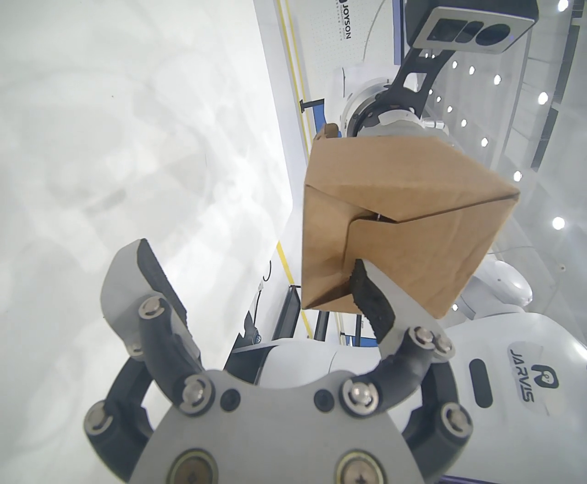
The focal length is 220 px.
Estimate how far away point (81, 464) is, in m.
0.17
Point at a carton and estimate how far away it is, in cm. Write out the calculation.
Position in the image: (394, 228)
Opposite edges: (303, 218), (499, 230)
Size in the image = √((499 − 303)² + (230 − 218)²) = 196 px
True size ≈ 8.3 cm
Distance from the camera = focal length × true size / size in the image = 220 × 8.3 / 196 = 9.3 cm
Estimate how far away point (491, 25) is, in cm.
10.5
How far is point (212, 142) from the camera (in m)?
0.34
